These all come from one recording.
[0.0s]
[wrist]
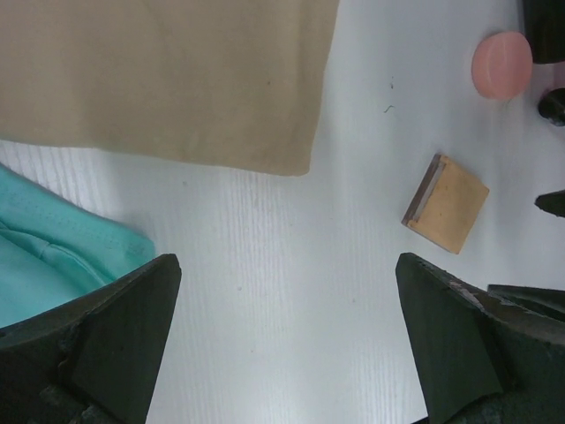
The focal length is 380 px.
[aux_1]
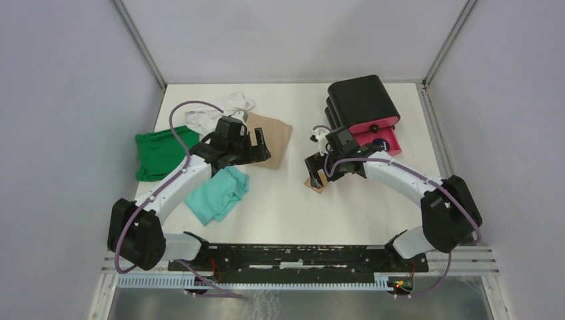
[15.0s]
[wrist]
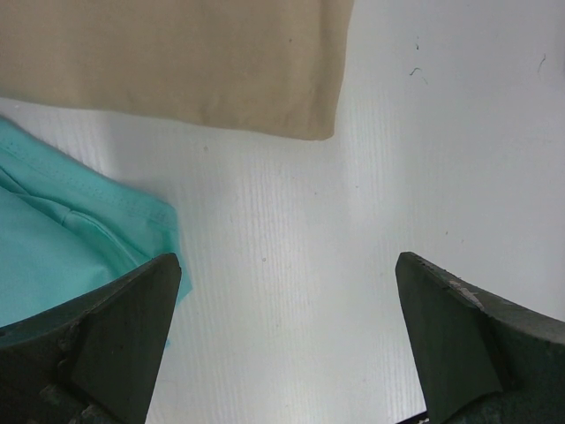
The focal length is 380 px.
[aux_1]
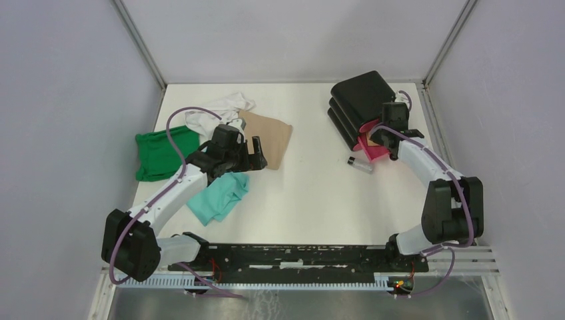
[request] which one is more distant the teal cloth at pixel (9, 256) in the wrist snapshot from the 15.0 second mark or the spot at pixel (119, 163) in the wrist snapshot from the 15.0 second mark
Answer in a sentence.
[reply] I think the spot at pixel (119, 163) in the wrist snapshot from the 15.0 second mark.
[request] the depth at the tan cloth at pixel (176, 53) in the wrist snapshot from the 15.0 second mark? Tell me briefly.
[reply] Around 209 mm.
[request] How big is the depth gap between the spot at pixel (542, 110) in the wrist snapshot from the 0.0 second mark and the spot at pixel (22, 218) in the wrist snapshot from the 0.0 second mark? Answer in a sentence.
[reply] The spot at pixel (542, 110) in the wrist snapshot from the 0.0 second mark is farther by 134 mm.
